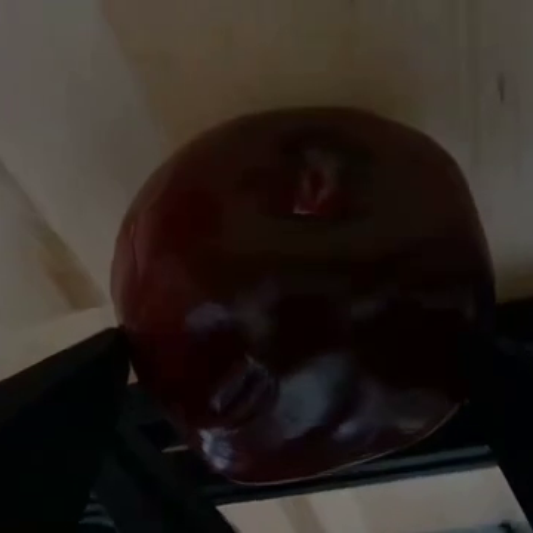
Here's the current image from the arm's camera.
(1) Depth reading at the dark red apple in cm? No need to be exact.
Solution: 9 centimetres.
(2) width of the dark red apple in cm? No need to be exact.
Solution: 8 centimetres.
